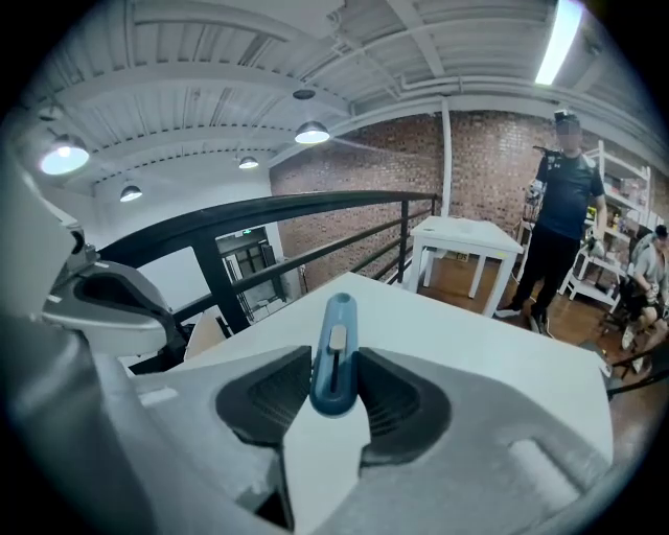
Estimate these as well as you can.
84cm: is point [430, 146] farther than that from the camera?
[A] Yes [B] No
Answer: [A] Yes
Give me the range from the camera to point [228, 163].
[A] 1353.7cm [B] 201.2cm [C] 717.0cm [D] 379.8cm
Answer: [D] 379.8cm
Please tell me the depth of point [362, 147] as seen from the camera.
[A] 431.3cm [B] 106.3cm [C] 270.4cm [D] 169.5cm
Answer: [C] 270.4cm
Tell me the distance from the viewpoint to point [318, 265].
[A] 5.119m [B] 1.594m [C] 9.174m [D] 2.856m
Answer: [A] 5.119m
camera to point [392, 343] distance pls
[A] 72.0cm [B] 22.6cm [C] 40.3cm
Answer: [B] 22.6cm
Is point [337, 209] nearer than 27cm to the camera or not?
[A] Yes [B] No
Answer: [B] No
